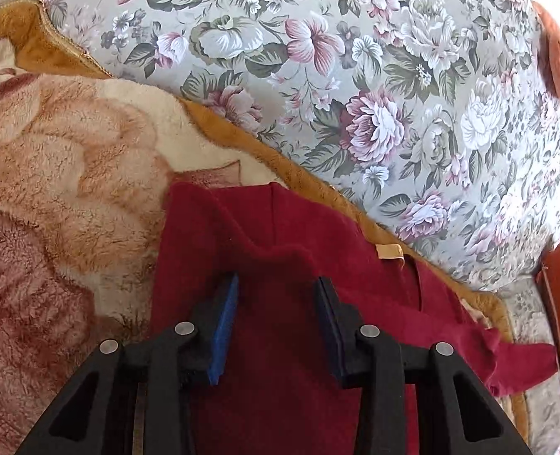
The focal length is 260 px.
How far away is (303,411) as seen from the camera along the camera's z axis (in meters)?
0.093

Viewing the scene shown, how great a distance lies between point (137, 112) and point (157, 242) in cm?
11.2

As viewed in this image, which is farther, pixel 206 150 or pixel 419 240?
pixel 419 240

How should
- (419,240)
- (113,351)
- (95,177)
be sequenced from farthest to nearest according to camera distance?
1. (419,240)
2. (95,177)
3. (113,351)

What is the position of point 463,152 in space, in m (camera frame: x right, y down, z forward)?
(0.260, -0.105, 0.283)

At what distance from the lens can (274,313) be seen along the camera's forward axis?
0.391 feet

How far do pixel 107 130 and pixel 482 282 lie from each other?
644mm

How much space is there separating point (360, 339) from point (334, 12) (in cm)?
29.0

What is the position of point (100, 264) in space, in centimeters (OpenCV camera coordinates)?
(-7.8, 1.6, 9.0)

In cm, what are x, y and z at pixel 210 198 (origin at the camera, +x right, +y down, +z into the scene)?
(-3.7, -1.5, 13.3)

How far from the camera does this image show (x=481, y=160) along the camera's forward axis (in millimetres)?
295

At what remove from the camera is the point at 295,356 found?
110 millimetres

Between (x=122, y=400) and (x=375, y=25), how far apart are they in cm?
34.9

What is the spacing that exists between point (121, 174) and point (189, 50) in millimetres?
158

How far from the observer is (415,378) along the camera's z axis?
6.7 centimetres

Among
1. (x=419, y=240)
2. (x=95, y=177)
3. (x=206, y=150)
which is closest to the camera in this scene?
(x=95, y=177)

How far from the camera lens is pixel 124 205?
0.116 m

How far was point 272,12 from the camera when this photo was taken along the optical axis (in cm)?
18.7

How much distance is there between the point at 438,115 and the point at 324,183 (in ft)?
0.588

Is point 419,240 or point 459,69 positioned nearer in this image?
point 459,69

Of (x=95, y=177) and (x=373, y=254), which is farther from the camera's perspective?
(x=373, y=254)

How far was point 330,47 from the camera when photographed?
0.209m

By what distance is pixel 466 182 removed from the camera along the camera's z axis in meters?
0.302
